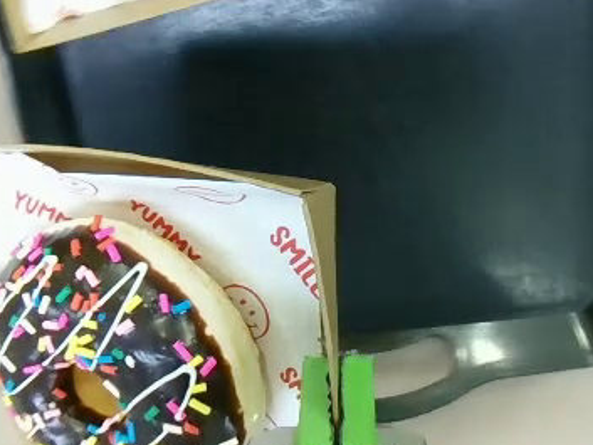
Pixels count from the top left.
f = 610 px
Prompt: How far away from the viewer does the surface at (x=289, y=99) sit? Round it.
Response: ~27 centimetres.

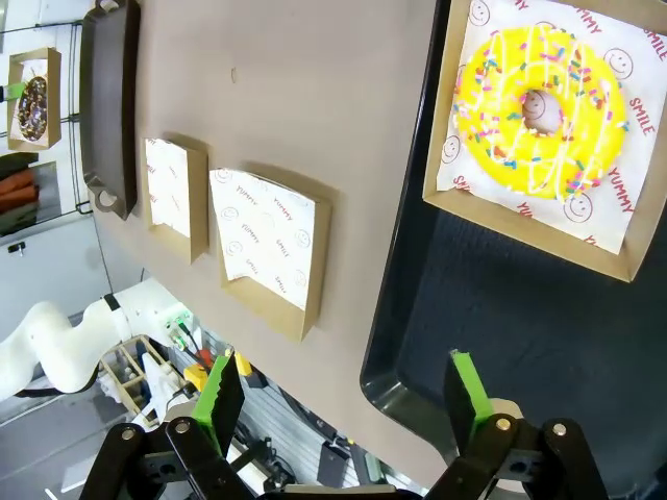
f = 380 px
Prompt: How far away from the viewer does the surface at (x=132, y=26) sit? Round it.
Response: ~43 centimetres.

